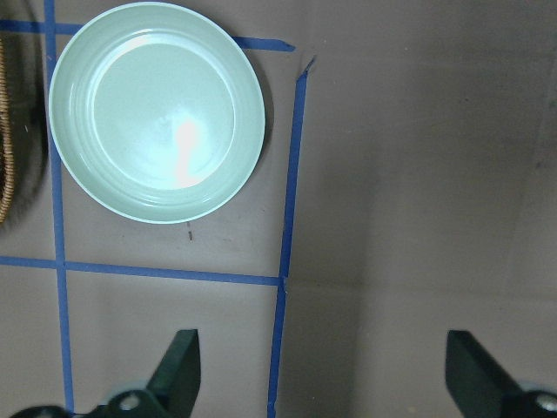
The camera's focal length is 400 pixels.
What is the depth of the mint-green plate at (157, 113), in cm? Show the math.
Actual span ≈ 19.8 cm
Edge pixels: (62, 159), (250, 66)
Span in the image = √((250 - 62)² + (159 - 66)²) = 210 px
Distance from the camera = focal length × actual span / span in the image = 400 × 19.8 / 210 = 37.7 cm
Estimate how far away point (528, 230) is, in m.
0.424
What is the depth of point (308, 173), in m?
0.408
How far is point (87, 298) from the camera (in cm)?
44.0
